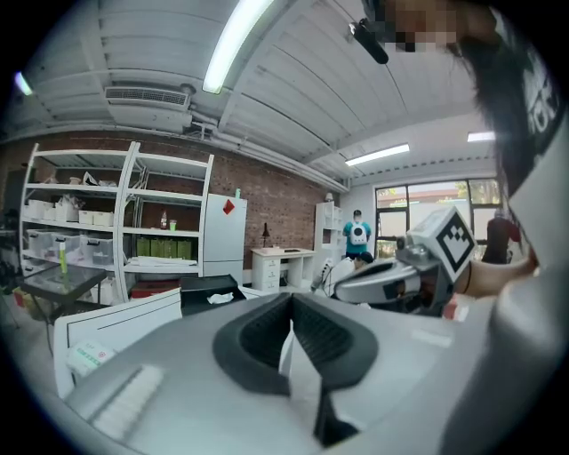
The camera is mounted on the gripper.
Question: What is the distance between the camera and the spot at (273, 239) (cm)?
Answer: Estimated at 279.4 cm.

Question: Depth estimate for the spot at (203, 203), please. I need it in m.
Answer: Around 1.420 m.

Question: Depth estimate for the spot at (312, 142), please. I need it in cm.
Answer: It's about 240.0 cm away.

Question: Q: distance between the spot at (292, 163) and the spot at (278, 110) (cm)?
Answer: ~104.5 cm

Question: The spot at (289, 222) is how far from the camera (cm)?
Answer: 303.8 cm or so.

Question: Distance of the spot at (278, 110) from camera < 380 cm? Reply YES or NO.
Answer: YES

